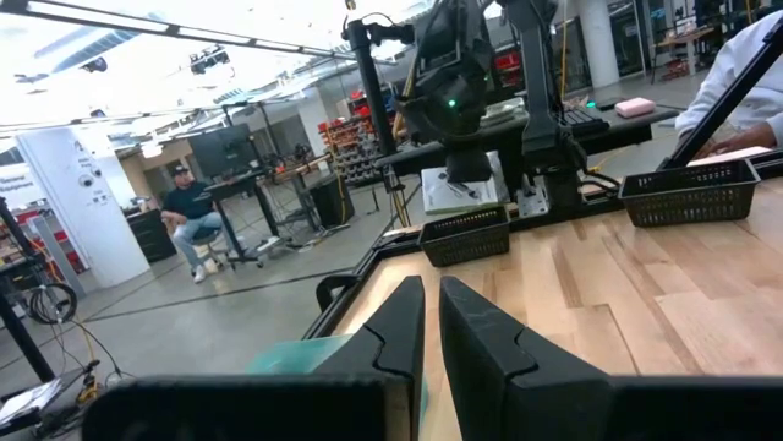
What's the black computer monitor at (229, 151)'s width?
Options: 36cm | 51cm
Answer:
51cm
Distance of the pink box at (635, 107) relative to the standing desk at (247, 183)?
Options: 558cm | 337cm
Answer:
337cm
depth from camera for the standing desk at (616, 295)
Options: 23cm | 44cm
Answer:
44cm
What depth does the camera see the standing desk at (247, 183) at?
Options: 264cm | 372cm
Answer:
372cm
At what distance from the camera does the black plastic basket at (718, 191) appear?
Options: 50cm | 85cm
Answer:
50cm
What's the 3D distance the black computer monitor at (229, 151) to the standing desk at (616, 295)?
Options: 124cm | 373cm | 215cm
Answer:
373cm
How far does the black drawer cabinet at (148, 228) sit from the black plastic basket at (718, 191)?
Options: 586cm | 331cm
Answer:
586cm
